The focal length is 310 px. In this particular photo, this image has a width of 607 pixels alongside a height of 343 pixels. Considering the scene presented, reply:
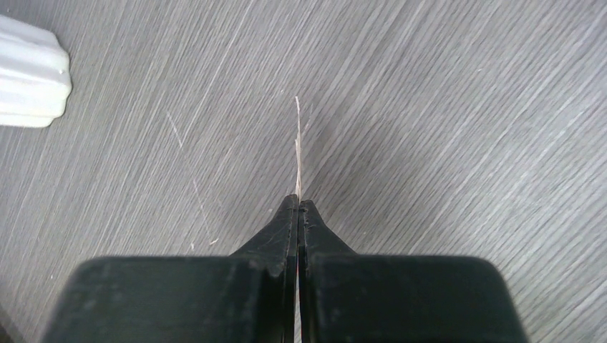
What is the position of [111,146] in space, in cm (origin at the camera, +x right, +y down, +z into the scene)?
(-14.9, -2.0, 23.6)

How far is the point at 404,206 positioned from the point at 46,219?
301mm

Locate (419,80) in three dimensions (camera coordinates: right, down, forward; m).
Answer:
(0.057, -0.046, 0.153)

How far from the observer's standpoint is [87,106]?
243mm

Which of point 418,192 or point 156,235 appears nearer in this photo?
point 418,192

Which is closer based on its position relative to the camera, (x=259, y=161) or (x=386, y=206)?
(x=386, y=206)

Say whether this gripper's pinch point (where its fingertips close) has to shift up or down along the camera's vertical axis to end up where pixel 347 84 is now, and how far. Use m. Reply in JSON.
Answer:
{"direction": "up", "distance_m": 0.064}

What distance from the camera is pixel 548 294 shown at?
13.8 centimetres

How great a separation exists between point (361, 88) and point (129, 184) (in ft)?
0.598

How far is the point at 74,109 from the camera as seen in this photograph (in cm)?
24.9

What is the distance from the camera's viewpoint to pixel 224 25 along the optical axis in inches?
7.62

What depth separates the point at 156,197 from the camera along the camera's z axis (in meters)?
0.221

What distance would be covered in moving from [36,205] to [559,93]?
1.261 feet

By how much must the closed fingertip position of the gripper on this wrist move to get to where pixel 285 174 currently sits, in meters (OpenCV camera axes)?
(-0.009, -0.016, 0.034)

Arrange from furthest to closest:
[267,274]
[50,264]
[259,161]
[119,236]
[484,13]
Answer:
[50,264], [119,236], [259,161], [484,13], [267,274]

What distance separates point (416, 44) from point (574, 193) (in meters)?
0.097

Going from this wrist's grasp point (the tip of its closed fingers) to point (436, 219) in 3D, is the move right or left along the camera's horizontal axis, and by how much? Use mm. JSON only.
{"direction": "right", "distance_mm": 68}

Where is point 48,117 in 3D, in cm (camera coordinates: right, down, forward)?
(-21.1, -4.5, 25.1)

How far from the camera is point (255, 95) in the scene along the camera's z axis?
7.39 inches

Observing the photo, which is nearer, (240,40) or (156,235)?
(240,40)

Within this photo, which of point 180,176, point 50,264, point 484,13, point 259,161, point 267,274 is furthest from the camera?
point 50,264

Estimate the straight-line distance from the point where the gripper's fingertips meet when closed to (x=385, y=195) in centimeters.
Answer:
4.7

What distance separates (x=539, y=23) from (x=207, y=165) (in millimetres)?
190

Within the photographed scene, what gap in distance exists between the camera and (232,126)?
0.195m

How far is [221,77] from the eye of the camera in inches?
7.71

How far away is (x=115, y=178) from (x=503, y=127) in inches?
10.10

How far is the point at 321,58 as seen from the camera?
0.563 ft
